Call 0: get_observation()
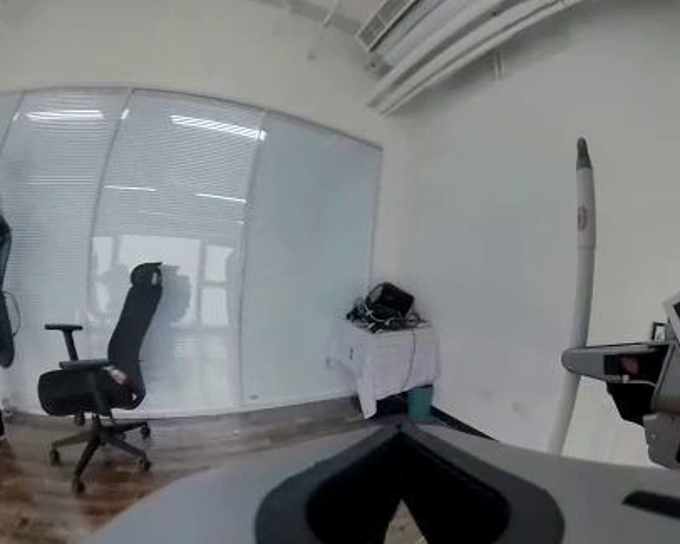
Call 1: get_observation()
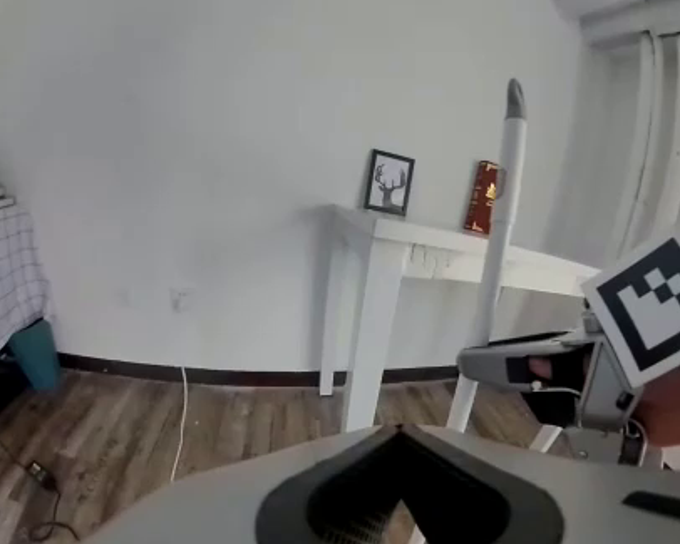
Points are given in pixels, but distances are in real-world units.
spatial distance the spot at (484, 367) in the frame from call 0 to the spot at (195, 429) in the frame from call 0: 1.97 metres
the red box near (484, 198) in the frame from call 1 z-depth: 0.85 metres
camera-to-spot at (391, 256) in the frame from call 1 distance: 0.33 metres
